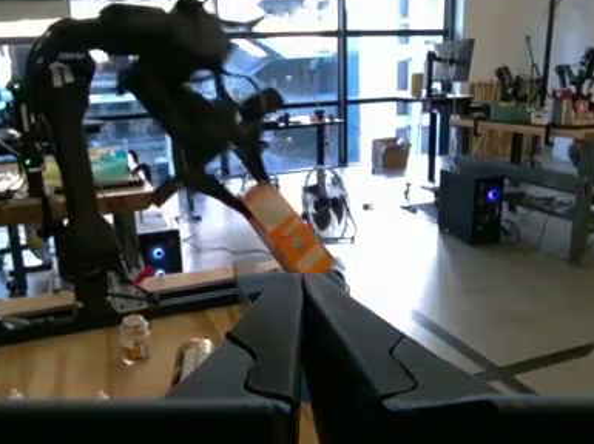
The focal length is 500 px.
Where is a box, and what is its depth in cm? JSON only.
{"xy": [303, 256], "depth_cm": 57.5}
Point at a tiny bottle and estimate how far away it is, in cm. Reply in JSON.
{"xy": [135, 327], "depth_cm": 70.1}
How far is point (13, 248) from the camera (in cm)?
243.0
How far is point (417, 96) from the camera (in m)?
4.577
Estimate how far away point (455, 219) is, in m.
3.628
